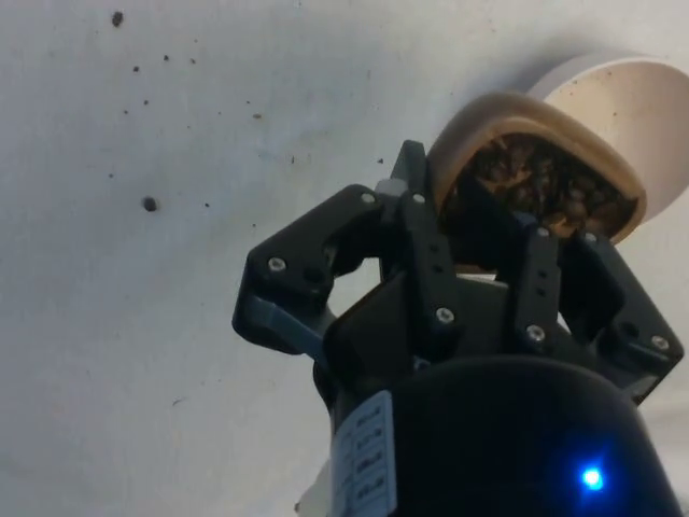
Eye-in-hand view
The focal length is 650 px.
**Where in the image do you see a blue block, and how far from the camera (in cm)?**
not visible

